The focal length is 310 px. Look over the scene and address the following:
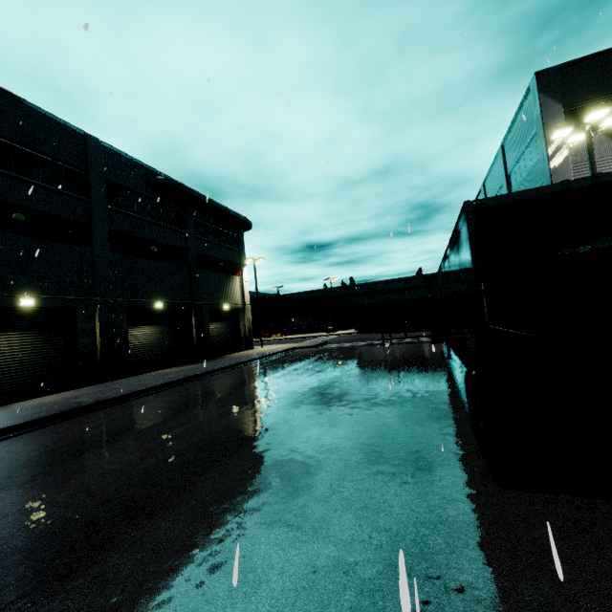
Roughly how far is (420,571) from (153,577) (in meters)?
2.78

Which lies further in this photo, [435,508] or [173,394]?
[173,394]

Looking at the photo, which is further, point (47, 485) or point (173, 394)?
point (173, 394)

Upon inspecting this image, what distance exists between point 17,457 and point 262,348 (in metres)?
25.7

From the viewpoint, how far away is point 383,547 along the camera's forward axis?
3.36 meters

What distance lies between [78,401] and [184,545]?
12.0m

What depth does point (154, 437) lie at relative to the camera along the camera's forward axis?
7.87 m

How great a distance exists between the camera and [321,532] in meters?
3.70

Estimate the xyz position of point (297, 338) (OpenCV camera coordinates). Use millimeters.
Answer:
(-1408, 5548, 53000)

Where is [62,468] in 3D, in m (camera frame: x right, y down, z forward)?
(-5.15, 3.43, 6.47)

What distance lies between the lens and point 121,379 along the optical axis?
18594 mm

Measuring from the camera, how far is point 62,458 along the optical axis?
703 centimetres

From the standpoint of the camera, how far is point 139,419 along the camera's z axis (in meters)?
9.82

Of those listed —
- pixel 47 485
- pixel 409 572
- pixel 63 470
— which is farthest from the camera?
pixel 63 470

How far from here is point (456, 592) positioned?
274cm

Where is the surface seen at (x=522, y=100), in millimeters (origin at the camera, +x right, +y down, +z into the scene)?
(13758, -13029, 19438)

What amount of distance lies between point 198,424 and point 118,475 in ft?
9.39

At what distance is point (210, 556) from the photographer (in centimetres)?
349

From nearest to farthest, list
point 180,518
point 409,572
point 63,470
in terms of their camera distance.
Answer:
point 409,572 < point 180,518 < point 63,470

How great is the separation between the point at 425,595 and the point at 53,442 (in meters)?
9.78

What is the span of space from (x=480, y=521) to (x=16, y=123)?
917 inches

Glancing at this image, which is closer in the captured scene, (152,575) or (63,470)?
(152,575)

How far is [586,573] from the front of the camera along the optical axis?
9.18 feet
